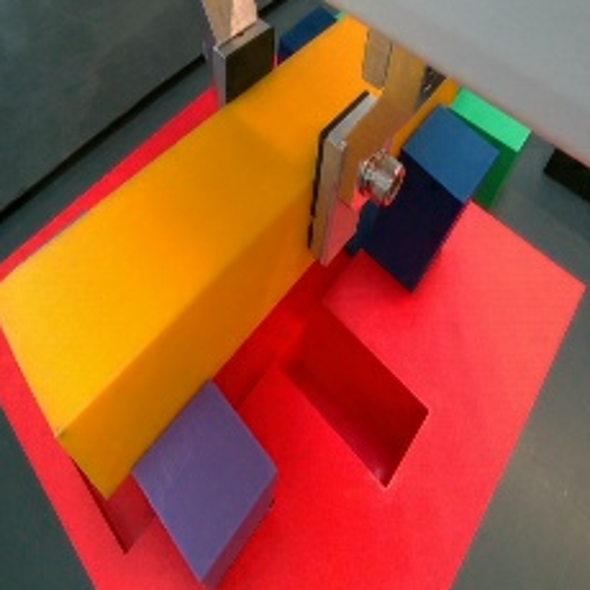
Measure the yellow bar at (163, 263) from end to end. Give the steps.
True span ≈ 14.1 cm
Opposite edges: (41, 405), (362, 35)
Apparent span = √((362 − 41)² + (405 − 35)²) = 490 px
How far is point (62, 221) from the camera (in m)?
0.22
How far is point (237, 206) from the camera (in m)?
0.11
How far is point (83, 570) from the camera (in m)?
0.20
